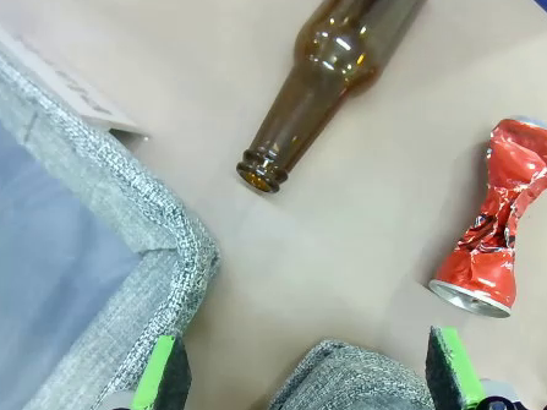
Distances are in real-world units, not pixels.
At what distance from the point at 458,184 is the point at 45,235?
26.3 cm

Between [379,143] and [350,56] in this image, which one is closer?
[350,56]

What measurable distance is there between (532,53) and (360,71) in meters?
0.18

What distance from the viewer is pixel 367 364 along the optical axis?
22.6cm

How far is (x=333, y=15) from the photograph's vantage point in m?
0.24

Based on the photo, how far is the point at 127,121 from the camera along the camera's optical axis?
251 millimetres

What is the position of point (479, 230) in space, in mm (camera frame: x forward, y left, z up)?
(237, -118, -14)

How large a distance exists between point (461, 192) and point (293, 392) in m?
0.17

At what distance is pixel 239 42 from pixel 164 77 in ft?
0.18

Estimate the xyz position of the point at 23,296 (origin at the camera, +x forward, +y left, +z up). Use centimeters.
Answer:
(23.3, 15.0, -5.3)

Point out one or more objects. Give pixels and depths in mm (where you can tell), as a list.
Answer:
- crushed red can (499, 218): 235 mm
- brown glass bottle (344, 54)

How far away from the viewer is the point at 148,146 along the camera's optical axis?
264 millimetres

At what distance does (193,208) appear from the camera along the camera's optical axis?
260mm

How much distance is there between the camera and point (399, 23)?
0.815 feet

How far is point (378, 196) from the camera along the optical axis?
27.2 cm

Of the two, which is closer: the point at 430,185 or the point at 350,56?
the point at 350,56

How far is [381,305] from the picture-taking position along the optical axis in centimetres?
26.1

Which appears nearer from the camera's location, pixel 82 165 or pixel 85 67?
pixel 82 165
